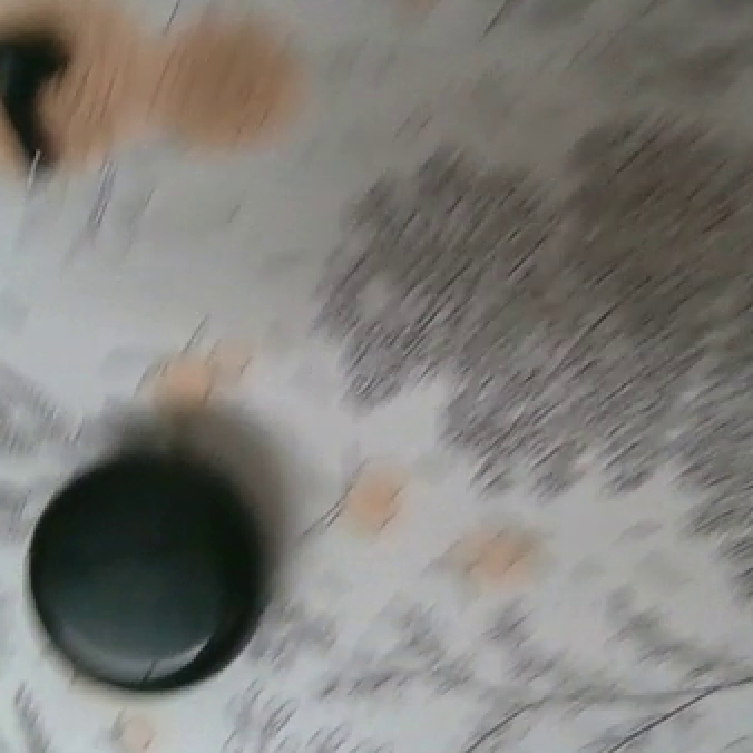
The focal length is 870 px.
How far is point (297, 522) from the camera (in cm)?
18.7
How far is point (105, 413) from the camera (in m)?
0.191
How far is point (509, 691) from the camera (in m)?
0.182
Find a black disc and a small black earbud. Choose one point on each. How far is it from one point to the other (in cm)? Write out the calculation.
Black disc: pixel (148, 549), depth ≈ 17.2 cm
Small black earbud: pixel (23, 61), depth ≈ 19.5 cm
Difference across the image ≈ 11.0 cm
Depth difference = 19.5 - 17.2 = 2.3 cm
Straight-line distance = √(difference across the image² + depth difference²) = √(11.0² + 2.3²) = 11.2 cm
